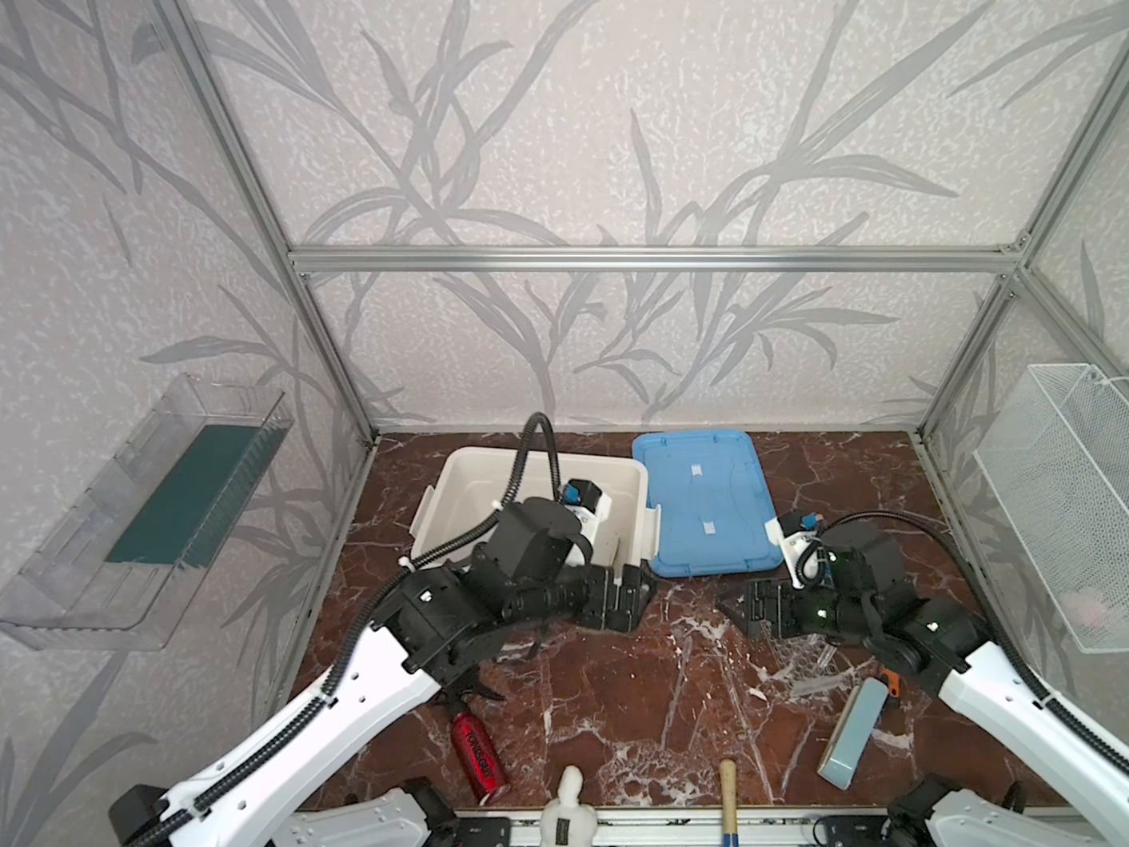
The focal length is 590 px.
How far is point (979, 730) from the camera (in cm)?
51.5
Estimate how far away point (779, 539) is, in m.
0.704
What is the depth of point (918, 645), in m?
0.532
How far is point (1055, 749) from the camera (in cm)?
45.7
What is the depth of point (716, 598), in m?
0.736
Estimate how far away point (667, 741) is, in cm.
84.3
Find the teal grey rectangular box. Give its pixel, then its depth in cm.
(839, 762), 78.0 cm
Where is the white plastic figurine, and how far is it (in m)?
(568, 825), 0.737 m
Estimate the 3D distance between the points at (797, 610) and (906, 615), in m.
0.134
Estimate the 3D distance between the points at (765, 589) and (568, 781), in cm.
36.8
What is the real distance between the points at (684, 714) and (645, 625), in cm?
15.3
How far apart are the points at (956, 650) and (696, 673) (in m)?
0.456
